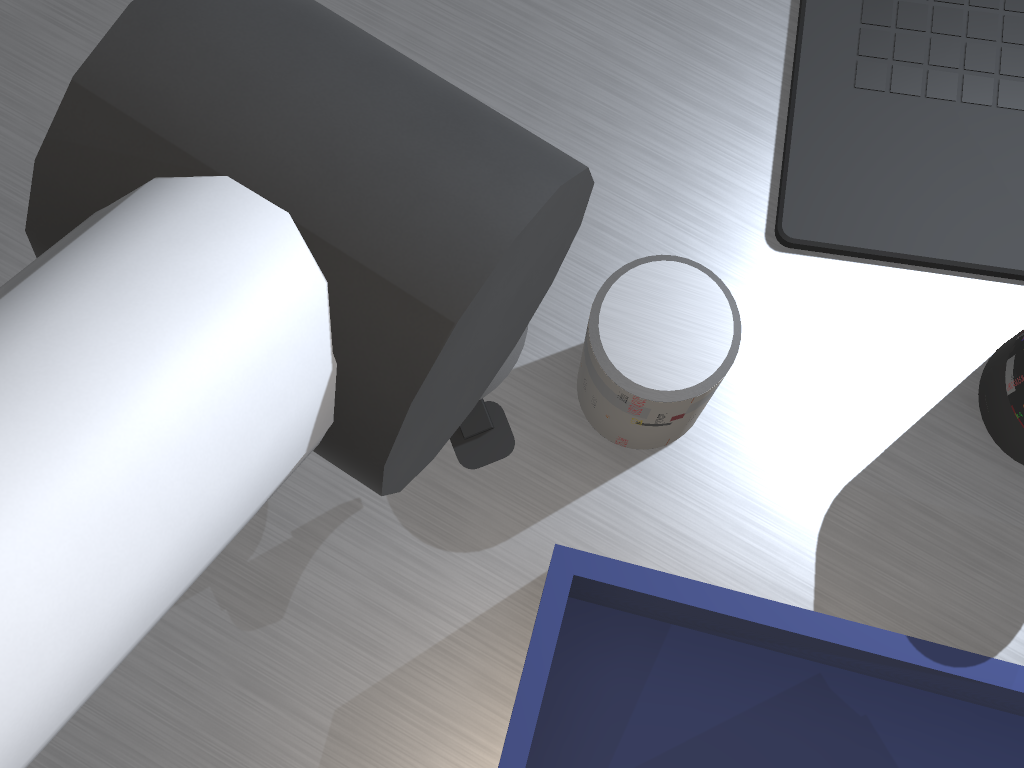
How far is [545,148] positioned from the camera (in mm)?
348

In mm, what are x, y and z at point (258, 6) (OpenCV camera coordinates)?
(-63, -94, 341)

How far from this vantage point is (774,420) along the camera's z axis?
700 mm

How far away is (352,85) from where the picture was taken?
33.3 centimetres

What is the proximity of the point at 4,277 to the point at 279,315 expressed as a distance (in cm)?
46.4

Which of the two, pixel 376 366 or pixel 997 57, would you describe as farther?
pixel 997 57

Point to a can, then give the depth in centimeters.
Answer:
[656, 350], 58.3 centimeters

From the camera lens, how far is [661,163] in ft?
2.40

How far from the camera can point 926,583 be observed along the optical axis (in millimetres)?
681

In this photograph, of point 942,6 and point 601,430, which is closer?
point 601,430

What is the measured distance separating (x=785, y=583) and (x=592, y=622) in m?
0.10

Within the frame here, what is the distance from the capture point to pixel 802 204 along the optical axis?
2.342 feet

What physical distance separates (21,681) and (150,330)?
0.250ft

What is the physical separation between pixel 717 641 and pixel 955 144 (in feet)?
0.95

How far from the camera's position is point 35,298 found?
293 millimetres

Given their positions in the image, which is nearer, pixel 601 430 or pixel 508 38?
pixel 601 430

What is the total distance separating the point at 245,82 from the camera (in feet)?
1.07

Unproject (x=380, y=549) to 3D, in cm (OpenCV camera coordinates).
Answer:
(-6.6, 8.3, 68.5)
